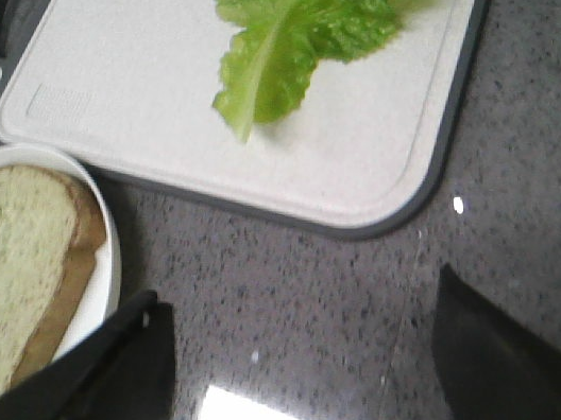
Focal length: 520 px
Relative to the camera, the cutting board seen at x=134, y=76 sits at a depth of 13 in.
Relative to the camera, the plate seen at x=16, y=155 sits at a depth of 13 in.
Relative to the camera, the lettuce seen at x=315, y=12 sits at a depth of 11 in.
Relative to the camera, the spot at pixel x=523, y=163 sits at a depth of 9 in.
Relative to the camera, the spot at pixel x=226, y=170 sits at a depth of 11 in.
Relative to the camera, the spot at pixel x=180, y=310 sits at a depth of 11 in.
